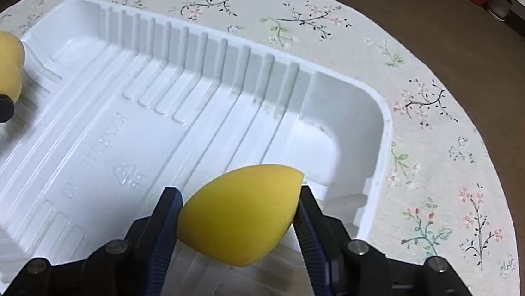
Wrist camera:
> Looking at a transparency of this image from its reverse side, is the floral cloth at (x=443, y=202) to the left or right?
left
> If this photo were rotated 180 degrees, would the floral cloth at (x=443, y=202) end up right of centre?
no
